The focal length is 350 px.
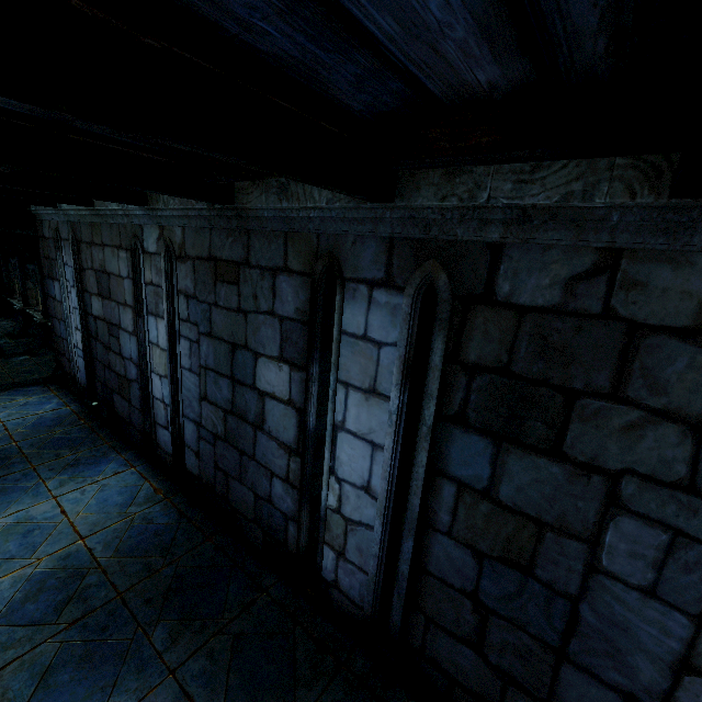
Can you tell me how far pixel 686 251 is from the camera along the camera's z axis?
1.71m

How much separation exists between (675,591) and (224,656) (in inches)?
143

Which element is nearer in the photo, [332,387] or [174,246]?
[332,387]

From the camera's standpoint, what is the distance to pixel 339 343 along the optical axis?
3129mm

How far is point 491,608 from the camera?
2656mm

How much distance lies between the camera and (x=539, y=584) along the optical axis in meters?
2.41

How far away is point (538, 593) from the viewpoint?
2.43 m

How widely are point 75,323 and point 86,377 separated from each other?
1209mm

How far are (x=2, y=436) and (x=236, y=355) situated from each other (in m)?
5.73

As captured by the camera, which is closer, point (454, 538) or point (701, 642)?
point (701, 642)

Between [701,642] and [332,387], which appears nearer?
[701,642]

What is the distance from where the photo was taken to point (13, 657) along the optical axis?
3.16 m

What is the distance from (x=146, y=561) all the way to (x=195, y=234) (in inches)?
156

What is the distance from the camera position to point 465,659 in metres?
2.87

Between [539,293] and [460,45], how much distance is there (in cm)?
143

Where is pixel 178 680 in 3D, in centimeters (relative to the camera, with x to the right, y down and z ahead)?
(-152, 291, 310)

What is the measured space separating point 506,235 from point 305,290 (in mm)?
1792

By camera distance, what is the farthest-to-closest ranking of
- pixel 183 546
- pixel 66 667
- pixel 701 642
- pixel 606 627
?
1. pixel 183 546
2. pixel 66 667
3. pixel 606 627
4. pixel 701 642

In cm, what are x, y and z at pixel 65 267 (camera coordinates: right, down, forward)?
(-603, -177, 741)

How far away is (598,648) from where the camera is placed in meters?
2.24

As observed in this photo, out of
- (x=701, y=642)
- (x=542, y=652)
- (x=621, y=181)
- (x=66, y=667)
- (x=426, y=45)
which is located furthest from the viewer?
(x=66, y=667)

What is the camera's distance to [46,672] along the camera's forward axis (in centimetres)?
307

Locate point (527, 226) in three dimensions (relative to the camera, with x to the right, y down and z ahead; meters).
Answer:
(1.05, -0.74, 2.08)
